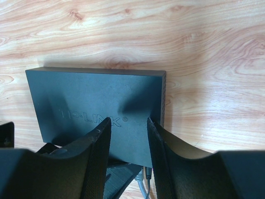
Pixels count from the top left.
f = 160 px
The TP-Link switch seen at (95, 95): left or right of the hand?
left
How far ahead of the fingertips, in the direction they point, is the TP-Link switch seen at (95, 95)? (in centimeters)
~2.6cm
